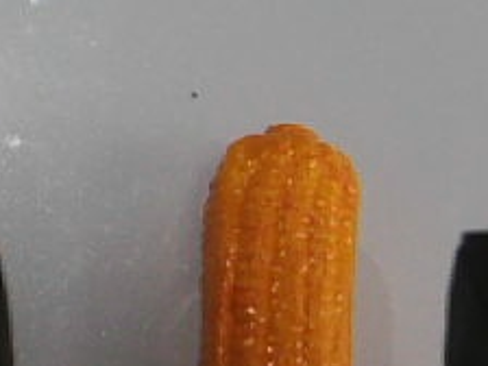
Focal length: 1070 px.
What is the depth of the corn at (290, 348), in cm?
28.7
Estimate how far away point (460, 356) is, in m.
0.108
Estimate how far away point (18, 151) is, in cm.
36.2
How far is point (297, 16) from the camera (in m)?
0.393
